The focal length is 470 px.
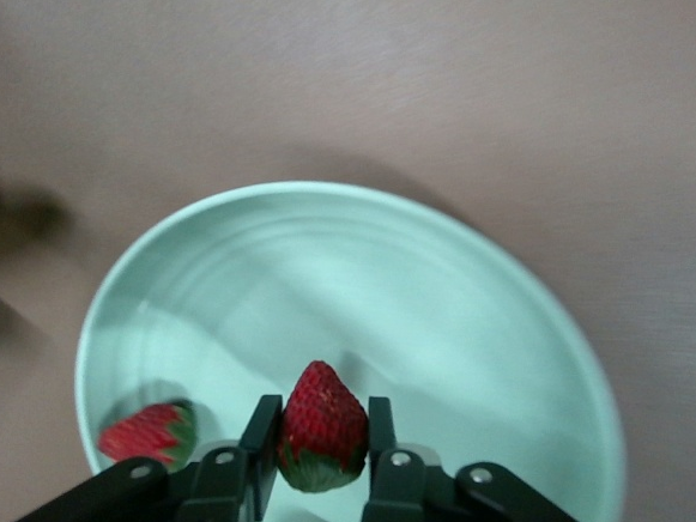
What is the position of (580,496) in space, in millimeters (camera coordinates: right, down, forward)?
(78, 79, 153)

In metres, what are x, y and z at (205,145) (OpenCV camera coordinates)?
(-0.053, -0.043, 0.173)

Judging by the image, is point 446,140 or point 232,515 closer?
point 232,515

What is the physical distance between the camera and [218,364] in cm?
19.1

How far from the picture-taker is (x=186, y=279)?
0.574 ft

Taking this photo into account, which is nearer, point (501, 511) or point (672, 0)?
point (501, 511)

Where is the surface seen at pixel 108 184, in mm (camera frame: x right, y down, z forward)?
(-96, -31, 187)

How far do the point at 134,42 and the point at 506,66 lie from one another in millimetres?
131

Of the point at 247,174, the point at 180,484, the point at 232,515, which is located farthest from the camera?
the point at 247,174

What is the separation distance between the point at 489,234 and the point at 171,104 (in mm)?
124

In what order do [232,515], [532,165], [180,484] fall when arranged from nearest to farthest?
[232,515]
[180,484]
[532,165]

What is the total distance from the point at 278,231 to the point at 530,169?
87 millimetres

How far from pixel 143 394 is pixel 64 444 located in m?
0.077

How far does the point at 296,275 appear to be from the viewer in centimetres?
17.3

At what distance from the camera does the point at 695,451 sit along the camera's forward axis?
0.160 m

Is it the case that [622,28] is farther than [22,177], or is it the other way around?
[22,177]

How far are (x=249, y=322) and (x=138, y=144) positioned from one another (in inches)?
3.20

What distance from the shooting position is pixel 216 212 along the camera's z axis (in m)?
0.154

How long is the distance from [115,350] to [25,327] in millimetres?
70

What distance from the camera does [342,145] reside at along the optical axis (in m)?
0.161

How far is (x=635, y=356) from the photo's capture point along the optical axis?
0.157 m

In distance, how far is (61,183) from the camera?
19.2 cm

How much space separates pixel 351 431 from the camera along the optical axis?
14.3 centimetres
